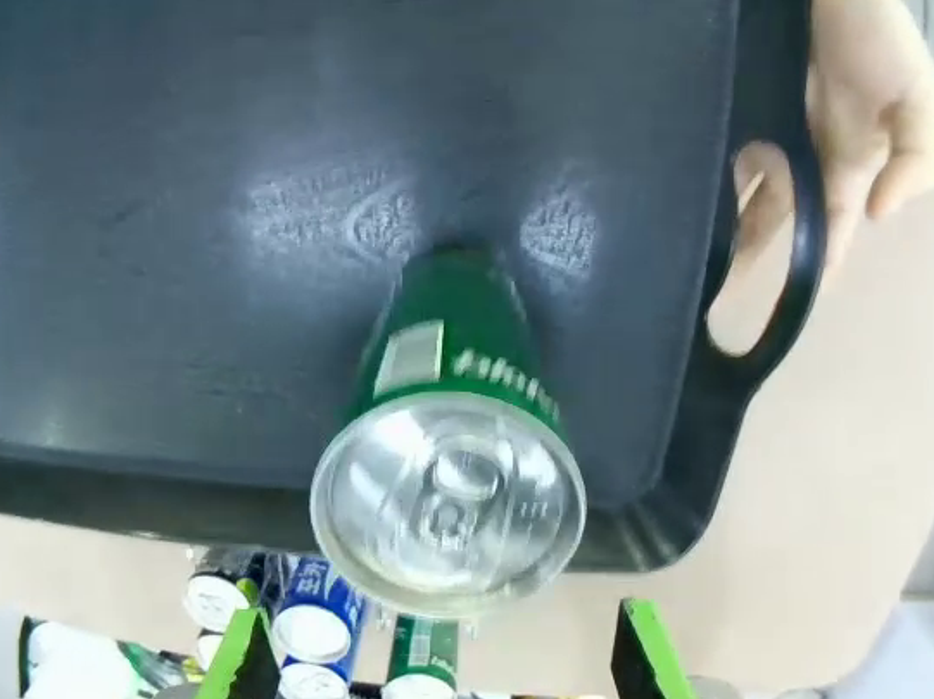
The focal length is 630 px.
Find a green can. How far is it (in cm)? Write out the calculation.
Position in the image: (420, 689)
Edges: (388, 667), (455, 675)
Size in pixels = √((455 - 388)² + (675 - 667)²) = 67 px
Real size ≈ 4.7 cm
Distance from the camera = focal length × real size / size in pixels = 630 × 4.7 / 67 = 44.2 cm
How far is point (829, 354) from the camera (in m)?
0.44
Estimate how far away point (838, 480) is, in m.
0.49
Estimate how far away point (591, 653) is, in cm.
57.9
